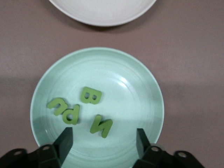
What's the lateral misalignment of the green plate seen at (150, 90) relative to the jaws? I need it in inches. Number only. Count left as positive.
-2.7
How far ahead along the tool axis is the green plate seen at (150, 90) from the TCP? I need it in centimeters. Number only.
5.4
